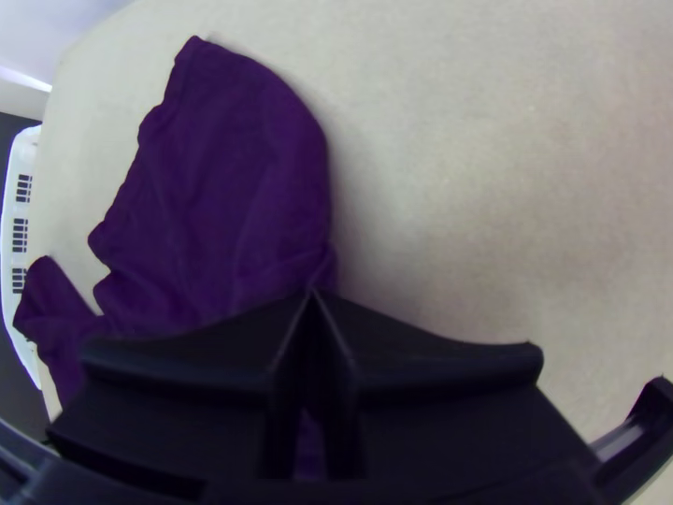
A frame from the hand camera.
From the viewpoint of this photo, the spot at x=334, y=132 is fourteen centimetres away.
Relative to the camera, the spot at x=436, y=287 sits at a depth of thirteen centimetres.
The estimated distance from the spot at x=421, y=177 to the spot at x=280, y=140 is six centimetres.
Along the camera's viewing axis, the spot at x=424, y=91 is thirteen centimetres out.
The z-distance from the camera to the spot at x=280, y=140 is fourteen centimetres.
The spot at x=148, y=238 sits twenty centimetres from the camera.
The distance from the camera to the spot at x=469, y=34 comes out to twelve centimetres.
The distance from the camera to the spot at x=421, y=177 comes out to thirteen centimetres.
